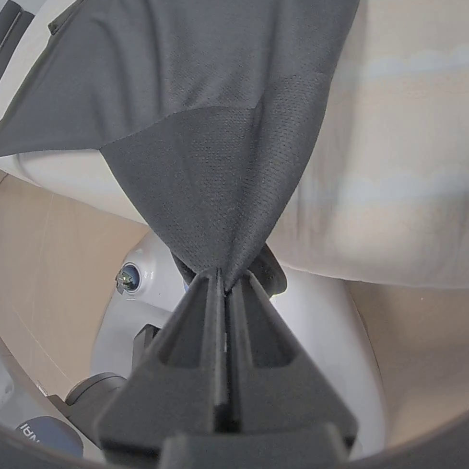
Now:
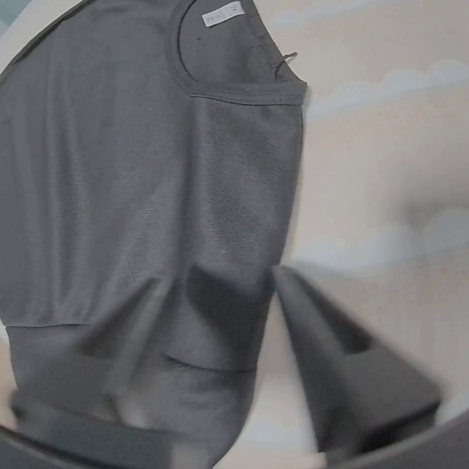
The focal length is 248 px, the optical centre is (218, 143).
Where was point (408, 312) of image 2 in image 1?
[444, 99]
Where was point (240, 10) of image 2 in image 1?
out of view
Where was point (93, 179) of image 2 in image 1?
[207, 38]
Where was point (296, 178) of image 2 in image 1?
[364, 22]
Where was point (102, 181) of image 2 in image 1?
[216, 38]
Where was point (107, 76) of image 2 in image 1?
out of view
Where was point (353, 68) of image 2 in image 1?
out of view
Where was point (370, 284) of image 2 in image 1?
[417, 80]
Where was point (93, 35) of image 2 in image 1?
out of view
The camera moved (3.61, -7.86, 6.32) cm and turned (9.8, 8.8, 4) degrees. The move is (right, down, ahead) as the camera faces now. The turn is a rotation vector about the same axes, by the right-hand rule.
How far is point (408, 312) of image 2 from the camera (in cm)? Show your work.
In image 1: (444, 99)
Lens distortion: too large to triangulate
Estimated depth ≈ 7.0 cm
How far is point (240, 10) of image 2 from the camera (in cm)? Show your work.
In image 1: out of view, so can't triangulate
Estimated depth ≈ 18.2 cm
